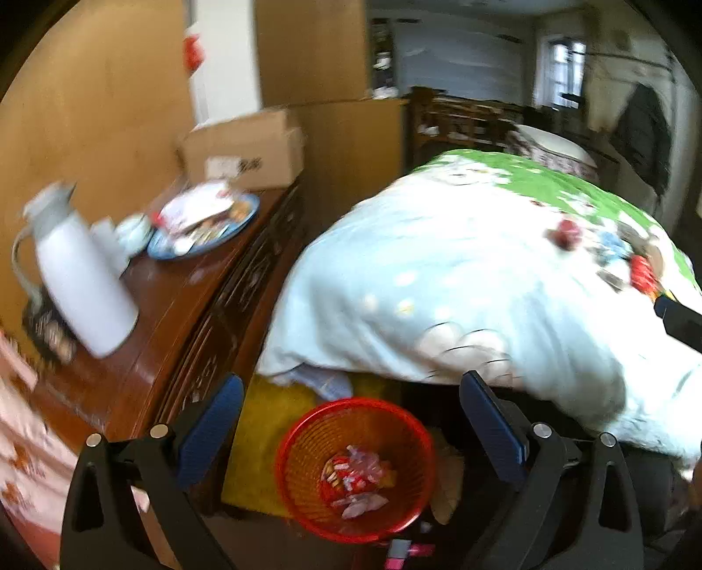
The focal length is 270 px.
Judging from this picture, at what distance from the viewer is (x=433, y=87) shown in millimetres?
2736

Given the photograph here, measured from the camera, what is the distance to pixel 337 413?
0.370 metres

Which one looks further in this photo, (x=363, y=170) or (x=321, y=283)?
(x=363, y=170)

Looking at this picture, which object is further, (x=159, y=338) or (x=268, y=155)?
(x=268, y=155)

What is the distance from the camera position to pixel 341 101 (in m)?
0.796

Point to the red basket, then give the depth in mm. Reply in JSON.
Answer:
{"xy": [307, 434], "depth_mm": 357}

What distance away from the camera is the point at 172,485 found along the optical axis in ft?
0.138

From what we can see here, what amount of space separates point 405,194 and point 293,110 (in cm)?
72.6

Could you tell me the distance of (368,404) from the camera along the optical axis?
365 millimetres

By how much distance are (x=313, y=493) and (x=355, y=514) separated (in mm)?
80

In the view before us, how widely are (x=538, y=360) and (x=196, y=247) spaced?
2.033 ft

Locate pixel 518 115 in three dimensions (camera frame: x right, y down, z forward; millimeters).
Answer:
(2431, -2692, 2717)

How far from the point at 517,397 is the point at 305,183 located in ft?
3.407

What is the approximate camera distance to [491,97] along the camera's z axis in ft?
8.690

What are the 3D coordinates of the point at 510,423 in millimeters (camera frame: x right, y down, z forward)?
(51, 40, 70)

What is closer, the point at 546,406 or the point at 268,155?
the point at 546,406

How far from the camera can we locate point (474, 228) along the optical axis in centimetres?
34.5

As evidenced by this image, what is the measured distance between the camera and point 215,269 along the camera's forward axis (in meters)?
0.490
